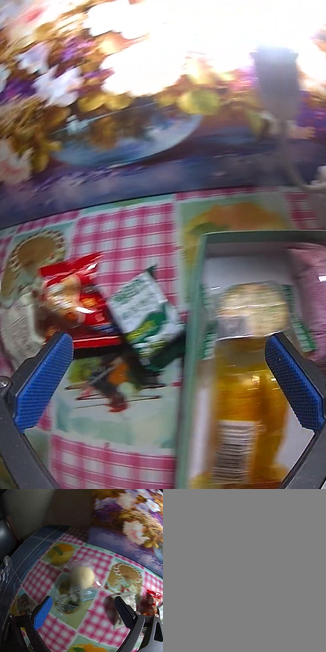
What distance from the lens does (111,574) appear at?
0.680 feet

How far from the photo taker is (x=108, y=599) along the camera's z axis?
0.172 meters

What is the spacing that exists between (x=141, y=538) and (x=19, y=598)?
44.7 centimetres

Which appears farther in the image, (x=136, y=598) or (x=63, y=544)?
(x=63, y=544)

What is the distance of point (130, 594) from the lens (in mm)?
153

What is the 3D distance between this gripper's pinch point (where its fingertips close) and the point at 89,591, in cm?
6.5

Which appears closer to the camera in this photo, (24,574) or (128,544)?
(128,544)

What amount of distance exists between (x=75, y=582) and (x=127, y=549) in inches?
7.73

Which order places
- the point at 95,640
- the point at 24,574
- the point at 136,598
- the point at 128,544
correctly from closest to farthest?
the point at 95,640, the point at 136,598, the point at 128,544, the point at 24,574

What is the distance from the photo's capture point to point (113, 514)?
171 millimetres

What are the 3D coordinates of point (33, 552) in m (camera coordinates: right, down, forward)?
(-0.226, -0.087, 0.306)

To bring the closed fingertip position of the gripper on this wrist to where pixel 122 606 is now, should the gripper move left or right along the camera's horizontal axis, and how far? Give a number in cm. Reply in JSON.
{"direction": "right", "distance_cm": 4.9}

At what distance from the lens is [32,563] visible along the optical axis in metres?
0.269

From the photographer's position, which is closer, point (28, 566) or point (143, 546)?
point (143, 546)

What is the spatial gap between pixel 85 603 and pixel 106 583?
0.077 m

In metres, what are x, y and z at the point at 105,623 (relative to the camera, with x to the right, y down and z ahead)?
(0.056, 0.123, 0.142)

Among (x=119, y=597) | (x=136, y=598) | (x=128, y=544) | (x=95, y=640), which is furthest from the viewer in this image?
(x=128, y=544)

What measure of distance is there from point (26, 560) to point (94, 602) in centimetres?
33.0

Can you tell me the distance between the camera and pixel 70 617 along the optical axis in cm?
15.9

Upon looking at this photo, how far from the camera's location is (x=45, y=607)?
0.083 m

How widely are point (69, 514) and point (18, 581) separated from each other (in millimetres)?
410

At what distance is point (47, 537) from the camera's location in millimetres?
361

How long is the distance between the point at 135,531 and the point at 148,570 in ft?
0.475

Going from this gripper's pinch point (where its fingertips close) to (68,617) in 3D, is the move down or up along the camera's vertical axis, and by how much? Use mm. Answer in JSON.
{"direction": "down", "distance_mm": 71}

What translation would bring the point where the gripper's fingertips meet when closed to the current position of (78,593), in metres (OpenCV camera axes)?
(-0.010, 0.016, 0.062)

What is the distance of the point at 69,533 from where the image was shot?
0.343 m

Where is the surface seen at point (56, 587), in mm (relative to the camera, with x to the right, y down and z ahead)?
(-69, 47, 205)
